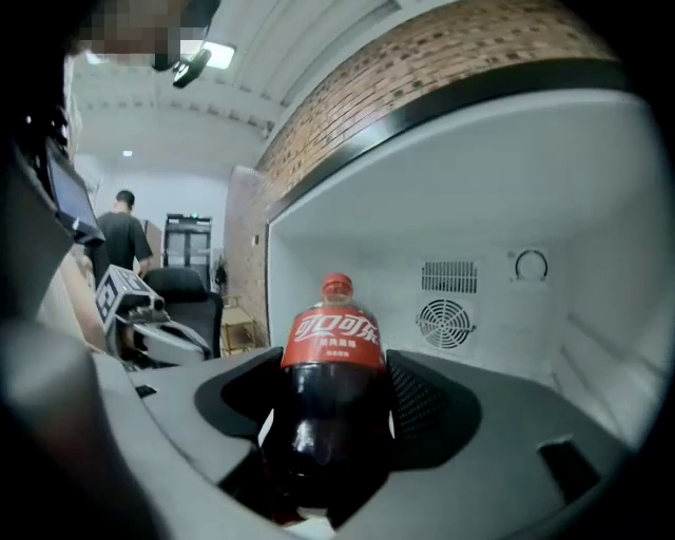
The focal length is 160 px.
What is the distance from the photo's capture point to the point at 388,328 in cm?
29.6

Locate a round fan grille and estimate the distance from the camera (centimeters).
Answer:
(445, 322), 20.9 centimeters

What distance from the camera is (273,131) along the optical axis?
1283 mm

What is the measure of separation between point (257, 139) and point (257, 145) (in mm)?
76

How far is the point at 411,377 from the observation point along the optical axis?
7.1cm

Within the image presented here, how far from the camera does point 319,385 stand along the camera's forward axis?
0.250 ft

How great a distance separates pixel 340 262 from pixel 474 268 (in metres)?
0.227

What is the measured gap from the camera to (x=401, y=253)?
28.0 centimetres

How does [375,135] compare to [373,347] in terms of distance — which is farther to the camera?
[373,347]

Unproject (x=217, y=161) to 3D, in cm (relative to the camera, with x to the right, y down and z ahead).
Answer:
(-149.0, -134.5, 147.6)

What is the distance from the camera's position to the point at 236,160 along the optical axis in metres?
1.558

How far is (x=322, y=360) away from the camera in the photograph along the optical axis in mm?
83

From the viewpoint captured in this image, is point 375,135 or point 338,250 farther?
point 338,250

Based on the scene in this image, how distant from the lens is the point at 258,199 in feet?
4.794

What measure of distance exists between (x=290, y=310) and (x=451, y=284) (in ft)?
0.855

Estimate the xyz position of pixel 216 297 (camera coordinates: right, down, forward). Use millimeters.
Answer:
(-655, 159, 736)

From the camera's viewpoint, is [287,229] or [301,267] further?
[301,267]

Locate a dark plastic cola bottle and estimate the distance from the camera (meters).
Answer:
(329,364), 0.081 meters

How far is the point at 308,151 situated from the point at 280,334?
0.964 metres

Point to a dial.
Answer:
(529, 265)
